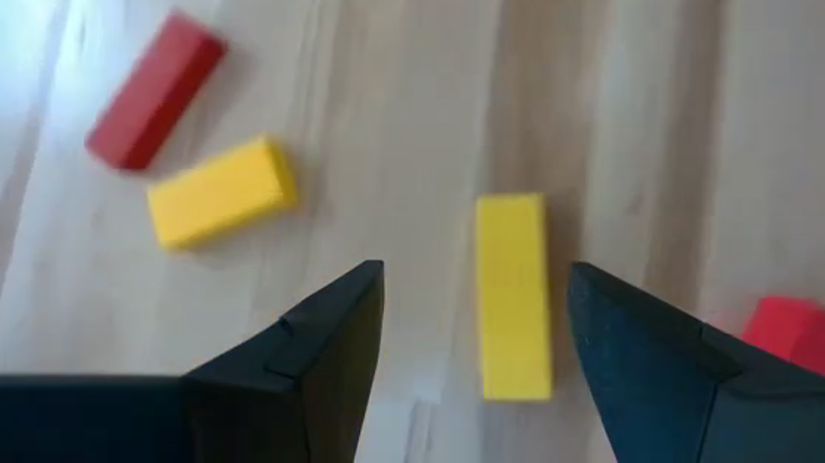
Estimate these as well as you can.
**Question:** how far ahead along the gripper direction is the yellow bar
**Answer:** 5.1 cm

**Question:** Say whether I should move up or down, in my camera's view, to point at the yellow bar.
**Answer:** Down

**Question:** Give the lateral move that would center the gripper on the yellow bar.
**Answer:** Right by 1.5 cm

